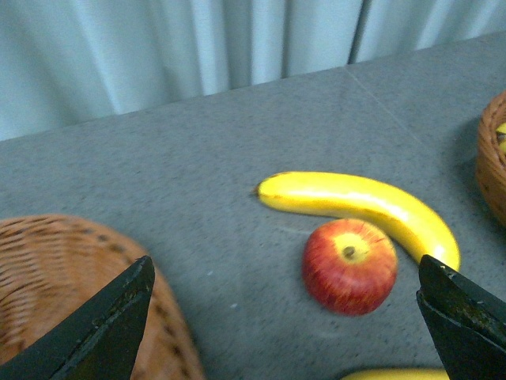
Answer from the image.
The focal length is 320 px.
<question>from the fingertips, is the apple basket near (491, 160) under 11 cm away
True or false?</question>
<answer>False</answer>
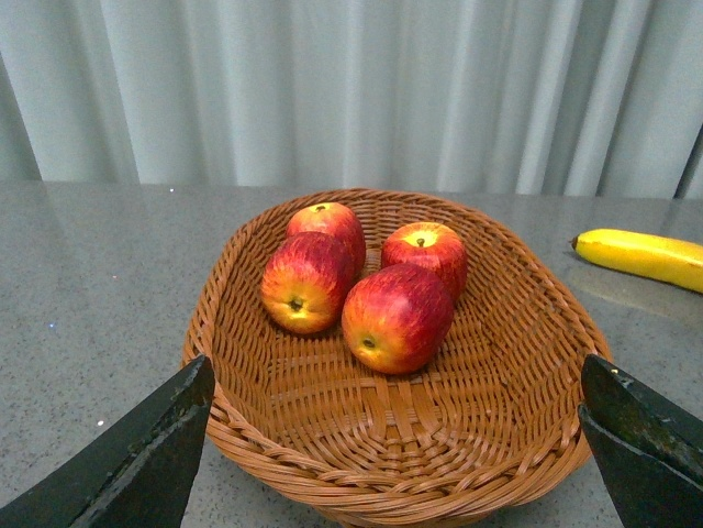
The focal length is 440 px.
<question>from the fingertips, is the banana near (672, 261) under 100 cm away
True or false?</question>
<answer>True</answer>
